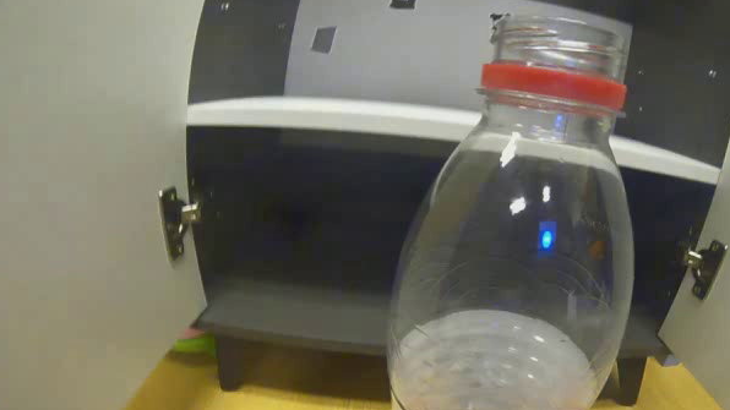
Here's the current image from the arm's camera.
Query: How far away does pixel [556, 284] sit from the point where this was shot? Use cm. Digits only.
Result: 6.8
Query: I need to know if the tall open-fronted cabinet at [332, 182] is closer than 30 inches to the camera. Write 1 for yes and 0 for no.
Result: 1
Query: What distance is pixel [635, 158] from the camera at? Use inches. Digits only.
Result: 9.1
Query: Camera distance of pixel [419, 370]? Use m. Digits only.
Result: 0.084
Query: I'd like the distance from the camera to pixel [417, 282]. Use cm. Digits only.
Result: 8.6
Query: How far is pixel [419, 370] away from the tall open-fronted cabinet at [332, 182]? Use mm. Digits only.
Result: 449
